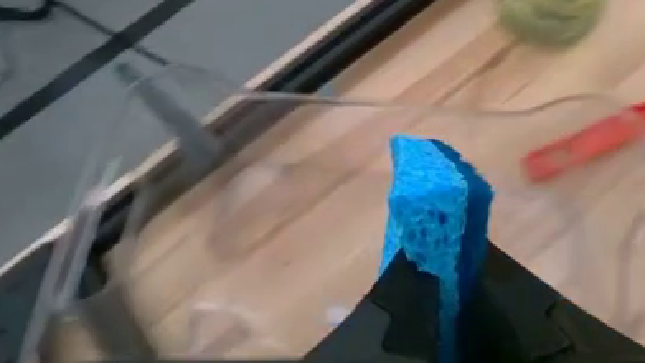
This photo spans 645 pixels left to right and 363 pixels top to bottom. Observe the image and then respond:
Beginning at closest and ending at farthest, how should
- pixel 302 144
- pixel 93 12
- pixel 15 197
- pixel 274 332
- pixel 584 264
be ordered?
pixel 584 264, pixel 274 332, pixel 302 144, pixel 15 197, pixel 93 12

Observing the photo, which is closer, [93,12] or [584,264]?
[584,264]

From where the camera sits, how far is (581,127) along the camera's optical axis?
0.32 meters

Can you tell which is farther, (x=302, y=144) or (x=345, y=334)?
(x=302, y=144)

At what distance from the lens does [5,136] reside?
1.58 metres

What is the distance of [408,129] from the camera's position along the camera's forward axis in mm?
347

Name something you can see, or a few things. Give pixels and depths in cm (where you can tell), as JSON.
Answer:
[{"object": "clear bin", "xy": [198, 147]}, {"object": "blue sponge", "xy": [436, 210], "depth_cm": 8.5}]

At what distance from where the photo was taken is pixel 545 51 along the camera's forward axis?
337 millimetres

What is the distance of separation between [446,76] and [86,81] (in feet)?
4.69

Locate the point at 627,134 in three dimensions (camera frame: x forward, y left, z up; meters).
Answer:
(0.300, -0.185, 0.028)

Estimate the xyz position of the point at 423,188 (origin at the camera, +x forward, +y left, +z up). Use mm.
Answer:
(87, -17, -1)

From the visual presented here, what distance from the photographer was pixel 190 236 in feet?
1.20

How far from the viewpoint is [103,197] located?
0.37 m

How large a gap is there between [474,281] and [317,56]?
0.999 feet

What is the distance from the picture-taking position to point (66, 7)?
1.68 meters

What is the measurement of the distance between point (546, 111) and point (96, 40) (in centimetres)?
154.2

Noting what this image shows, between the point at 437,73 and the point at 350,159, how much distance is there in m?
0.08

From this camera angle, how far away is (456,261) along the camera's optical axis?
84 millimetres
